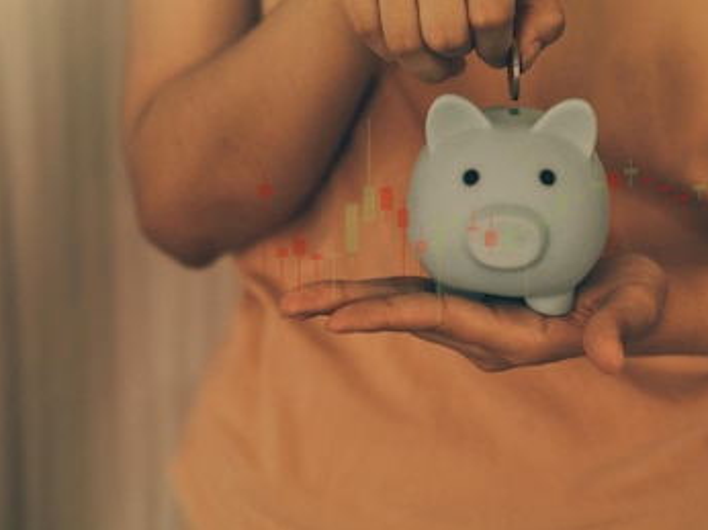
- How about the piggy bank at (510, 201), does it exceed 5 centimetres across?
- Yes
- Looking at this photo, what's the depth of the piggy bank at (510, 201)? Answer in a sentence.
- The scene depth at the piggy bank at (510, 201) is 81.1 centimetres.
